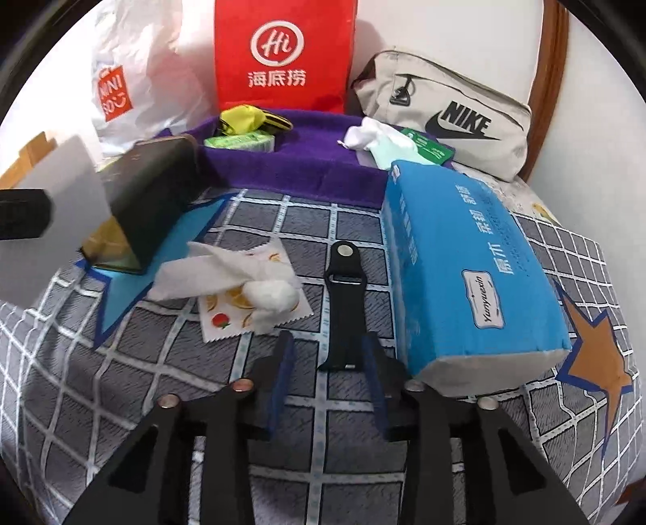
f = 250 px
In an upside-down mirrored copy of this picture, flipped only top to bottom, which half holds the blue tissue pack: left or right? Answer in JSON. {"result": "right"}
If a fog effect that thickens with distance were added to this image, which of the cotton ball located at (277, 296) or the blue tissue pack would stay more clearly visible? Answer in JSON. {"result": "the blue tissue pack"}
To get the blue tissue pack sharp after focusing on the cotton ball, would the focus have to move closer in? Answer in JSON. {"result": "yes"}
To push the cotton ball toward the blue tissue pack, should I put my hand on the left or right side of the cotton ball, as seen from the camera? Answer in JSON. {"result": "left"}
